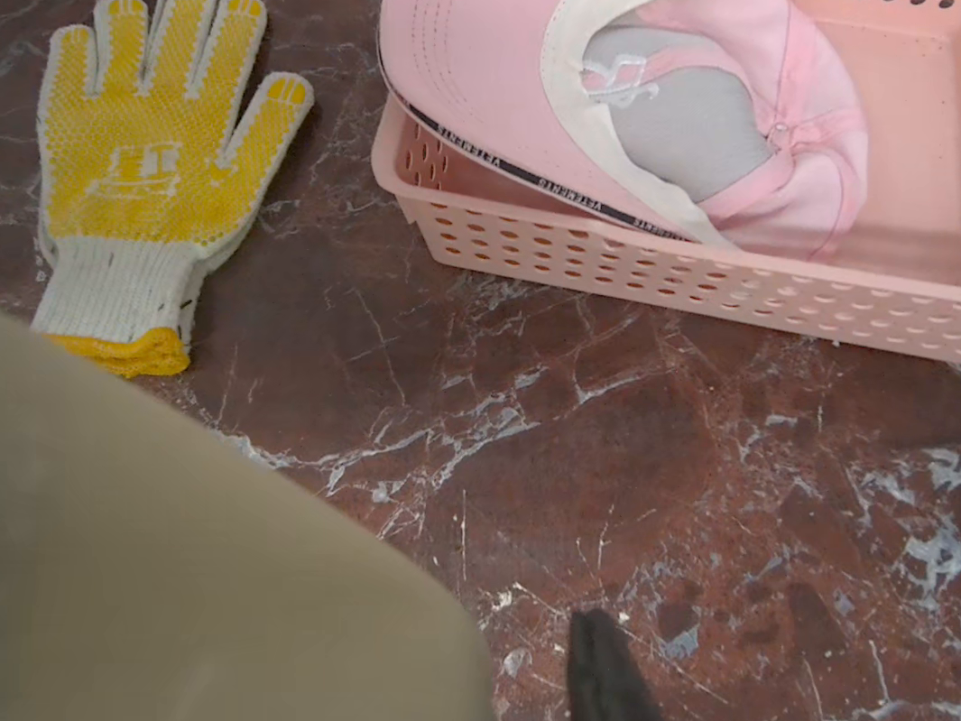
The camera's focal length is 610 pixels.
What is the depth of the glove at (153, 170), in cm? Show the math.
Real size ≈ 13.6 cm
Edges: (38, 115), (255, 218)
Size in pixels = sqrt((255 - 38)^2 + (218 - 115)^2) = 240 px
Depth = focal length * real size / size in pixels = 610 * 13.6 / 240 = 34.6 cm
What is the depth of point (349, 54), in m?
0.38
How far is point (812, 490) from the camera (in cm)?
27.5
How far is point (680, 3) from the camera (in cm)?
32.0
